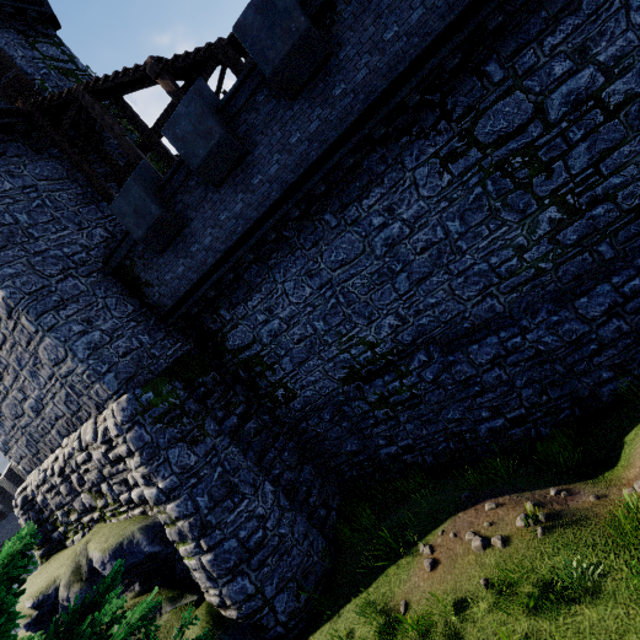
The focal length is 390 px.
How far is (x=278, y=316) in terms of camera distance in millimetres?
13067

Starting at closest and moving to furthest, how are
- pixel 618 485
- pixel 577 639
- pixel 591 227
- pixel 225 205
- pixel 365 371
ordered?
pixel 577 639
pixel 618 485
pixel 591 227
pixel 225 205
pixel 365 371

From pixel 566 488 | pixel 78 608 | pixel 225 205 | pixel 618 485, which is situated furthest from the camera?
pixel 225 205

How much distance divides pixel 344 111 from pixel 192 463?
9.98 metres

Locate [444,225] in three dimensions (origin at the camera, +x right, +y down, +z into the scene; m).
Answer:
(3.29, -2.47, 10.46)

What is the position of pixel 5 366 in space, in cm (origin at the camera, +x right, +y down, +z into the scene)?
(-1027, 157, 1319)

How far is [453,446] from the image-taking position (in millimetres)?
12005

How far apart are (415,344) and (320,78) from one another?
7463 mm

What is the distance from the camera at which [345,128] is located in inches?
382

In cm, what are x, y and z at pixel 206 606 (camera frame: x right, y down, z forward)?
(-324, 826, 1090)

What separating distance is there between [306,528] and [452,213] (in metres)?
9.99

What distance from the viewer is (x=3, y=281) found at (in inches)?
444

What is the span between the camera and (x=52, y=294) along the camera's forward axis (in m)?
11.9

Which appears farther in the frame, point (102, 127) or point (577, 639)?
point (102, 127)

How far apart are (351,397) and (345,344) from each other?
6.66ft

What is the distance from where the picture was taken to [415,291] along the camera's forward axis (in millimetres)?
11400

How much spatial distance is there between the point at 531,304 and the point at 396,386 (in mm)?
4550

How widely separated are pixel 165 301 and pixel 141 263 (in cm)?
139

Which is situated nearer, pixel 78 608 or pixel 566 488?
pixel 78 608

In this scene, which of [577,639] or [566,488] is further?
[566,488]

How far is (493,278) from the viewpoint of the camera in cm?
1064

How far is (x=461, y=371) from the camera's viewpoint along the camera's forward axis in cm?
1128

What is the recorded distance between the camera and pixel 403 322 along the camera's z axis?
11895 millimetres
